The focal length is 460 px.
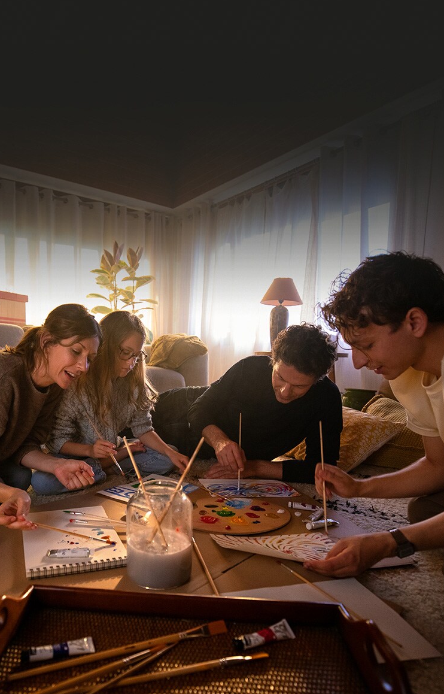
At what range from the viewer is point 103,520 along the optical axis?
3.44 feet

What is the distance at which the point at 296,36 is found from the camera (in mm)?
3609

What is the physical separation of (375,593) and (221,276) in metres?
4.34

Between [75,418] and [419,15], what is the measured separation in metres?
3.19

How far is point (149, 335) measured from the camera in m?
4.53

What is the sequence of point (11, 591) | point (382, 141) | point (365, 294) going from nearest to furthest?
point (11, 591)
point (365, 294)
point (382, 141)

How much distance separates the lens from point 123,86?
15.9ft

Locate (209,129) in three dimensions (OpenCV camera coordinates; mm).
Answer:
(-142, -2402, 5038)

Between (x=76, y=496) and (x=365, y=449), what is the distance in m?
1.63

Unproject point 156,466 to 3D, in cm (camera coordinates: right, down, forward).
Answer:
(-30, 54, 208)

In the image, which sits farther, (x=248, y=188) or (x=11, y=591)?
(x=248, y=188)

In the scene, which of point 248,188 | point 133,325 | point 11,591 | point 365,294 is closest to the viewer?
point 11,591

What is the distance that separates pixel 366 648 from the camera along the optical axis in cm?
57

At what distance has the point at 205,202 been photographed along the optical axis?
530 cm

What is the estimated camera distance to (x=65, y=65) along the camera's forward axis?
4469 mm

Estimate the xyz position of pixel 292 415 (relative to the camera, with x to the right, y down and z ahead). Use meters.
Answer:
(0.29, 0.28, 1.91)

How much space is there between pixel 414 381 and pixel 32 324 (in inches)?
173

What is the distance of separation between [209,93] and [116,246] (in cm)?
210

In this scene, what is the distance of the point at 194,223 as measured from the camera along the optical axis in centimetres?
547

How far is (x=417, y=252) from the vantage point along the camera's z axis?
3.13 meters

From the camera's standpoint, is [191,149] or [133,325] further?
[191,149]

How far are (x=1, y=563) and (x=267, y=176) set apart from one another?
14.1 ft

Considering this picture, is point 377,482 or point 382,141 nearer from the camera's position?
point 377,482
